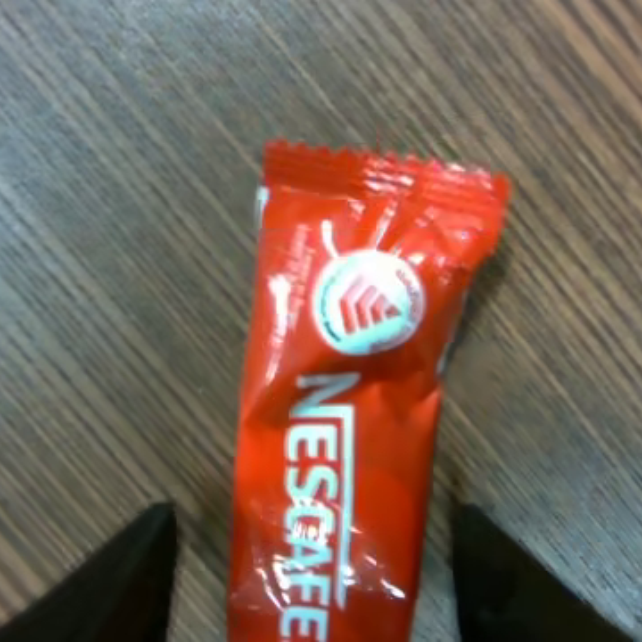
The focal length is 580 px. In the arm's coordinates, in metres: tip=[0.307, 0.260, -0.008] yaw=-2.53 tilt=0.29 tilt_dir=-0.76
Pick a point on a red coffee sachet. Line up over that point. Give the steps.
Red coffee sachet: pixel (355, 411)
Where the gripper would land: (312, 531)
Gap right in the picture ≈ 0.006 m
Gap up in the picture ≈ 0.025 m
Picture right, in the arm's axes = (cos(yaw), sin(yaw)) = (cos(-2.53), sin(-2.53)) = (-0.819, -0.574)
Picture up, in the arm's axes = (-sin(yaw), cos(yaw)) = (0.574, -0.819)
Move = gap right · picture right + gap up · picture up = 0.006 · (-0.819, -0.574) + 0.025 · (0.574, -0.819) = (0.009, -0.024) m
New position = tip + move = (0.307, 0.260) + (0.009, -0.024) = (0.316, 0.236) m
Length of the move = √(0.009² + (-0.024)²) = 0.026 m
Lined up before moving (within 0.02 m)? 0.026 ≥ 0.02, so no
